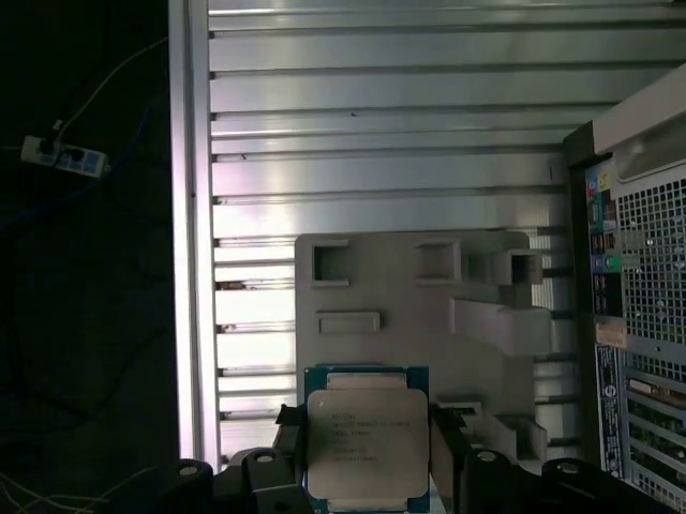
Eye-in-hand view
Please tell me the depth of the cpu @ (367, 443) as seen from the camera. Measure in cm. 14.2 centimeters
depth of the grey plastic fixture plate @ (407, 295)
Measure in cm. 38.7 centimeters
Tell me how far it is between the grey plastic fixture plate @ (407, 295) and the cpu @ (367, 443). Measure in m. 0.253 meters
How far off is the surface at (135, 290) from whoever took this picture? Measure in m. 1.194 meters
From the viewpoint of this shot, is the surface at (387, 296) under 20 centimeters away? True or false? false
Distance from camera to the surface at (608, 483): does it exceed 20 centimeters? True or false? false
